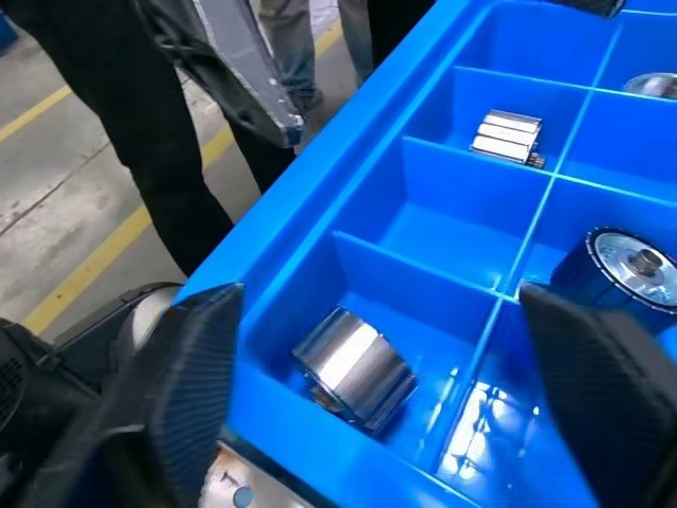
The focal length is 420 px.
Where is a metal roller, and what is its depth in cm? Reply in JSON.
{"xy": [361, 376], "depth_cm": 11.4}
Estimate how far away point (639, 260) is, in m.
0.123
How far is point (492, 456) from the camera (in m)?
0.122
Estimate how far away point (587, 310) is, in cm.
7.8
